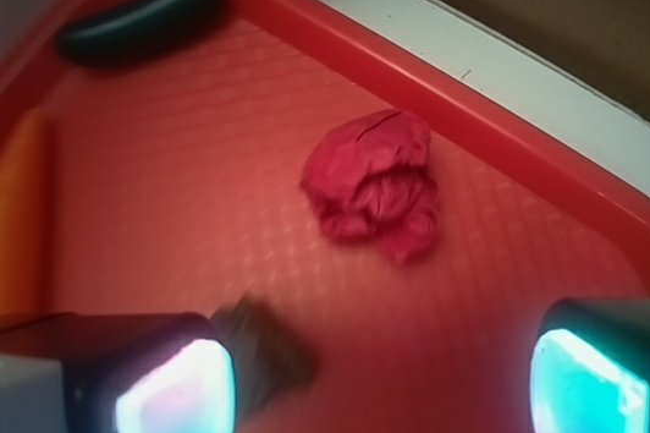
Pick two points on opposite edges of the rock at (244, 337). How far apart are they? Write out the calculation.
Real span ≈ 3.5 cm
Endpoints: (226, 306), (280, 395)
Span in the image = sqrt((280 - 226)^2 + (395 - 306)^2) = 104 px
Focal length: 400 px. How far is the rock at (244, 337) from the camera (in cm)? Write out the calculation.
Distance from the camera = focal length * real span / span in the image = 400 * 3.5 / 104 = 13.5 cm
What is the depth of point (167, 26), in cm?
16.4
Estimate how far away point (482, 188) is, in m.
0.17
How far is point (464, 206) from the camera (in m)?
0.16
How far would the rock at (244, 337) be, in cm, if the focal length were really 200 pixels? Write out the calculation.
Distance from the camera = focal length * real span / span in the image = 200 * 3.5 / 104 = 6.7 cm
